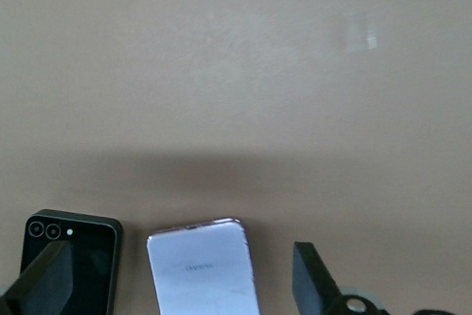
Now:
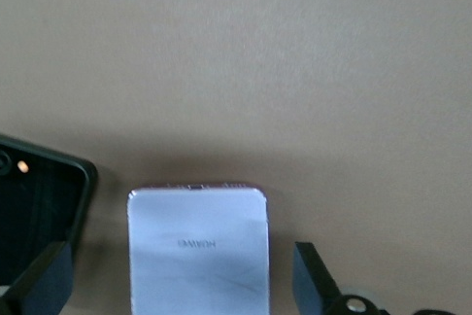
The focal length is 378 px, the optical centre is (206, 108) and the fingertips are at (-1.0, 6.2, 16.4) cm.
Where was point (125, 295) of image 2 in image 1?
[156, 310]
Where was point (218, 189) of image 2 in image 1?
[207, 226]
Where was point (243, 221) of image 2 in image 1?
[229, 246]
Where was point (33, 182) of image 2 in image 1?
[78, 240]
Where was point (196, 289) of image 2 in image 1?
[204, 299]
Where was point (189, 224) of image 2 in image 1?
[192, 254]
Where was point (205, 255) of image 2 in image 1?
[206, 274]
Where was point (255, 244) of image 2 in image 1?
[240, 261]
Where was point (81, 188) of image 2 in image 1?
[113, 240]
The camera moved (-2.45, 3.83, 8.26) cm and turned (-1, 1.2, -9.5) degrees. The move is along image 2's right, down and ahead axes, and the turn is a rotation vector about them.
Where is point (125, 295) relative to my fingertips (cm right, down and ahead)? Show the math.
Same point in image 1: (156, 310)
Lens distortion: small
Without the rotation = (156, 310) rotated by (1, -1.2, 9.5) degrees = (116, 291)
Shift in x = 116 - 125 = -9 px, too small to triangulate
Depth by eye ~ 21.7 cm
Right of the camera = (x - centre x) * depth / focal length = (125 - 206) * 21.7 / 378 = -4.7 cm
Down from the camera = (y - centre y) * depth / focal length = (295 - 108) * 21.7 / 378 = 10.7 cm
Offset = (right, down, depth) - fingertips = (-4.7, 10.7, 21.7) - (-1.0, 6.2, 16.4) = (-3.7, 4.5, 5.3) cm
Between the fingers? no
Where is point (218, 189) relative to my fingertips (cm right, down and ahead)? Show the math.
Same point in image 1: (207, 226)
Lens distortion: small
Without the rotation = (207, 226) rotated by (1, -1.2, 9.5) degrees = (180, 217)
Shift in x = 180 - 218 = -38 px
Pixels from centre = 180 - 206 = -26 px
Depth = (focal length * move right - pixels from centre * move ahead) / shift = (378 * (-2.45) - (-26) * 8.26) / (-38) = (-926.1 - (-214.76)) / (-38) = -711.34 / (-38) = 18.7 cm
Right of the camera = (x - centre x) * depth / focal length = (218 - 206) * 18.7 / 378 = 0.6 cm
Down from the camera = (y - centre y) * depth / focal length = (189 - 108) * 18.7 / 378 = 4.0 cm
Offset = (right, down, depth) - fingertips = (0.6, 4.0, 18.7) - (-1.0, 6.2, 16.4) = (1.6, -2.2, 2.3) cm
Between the fingers? no
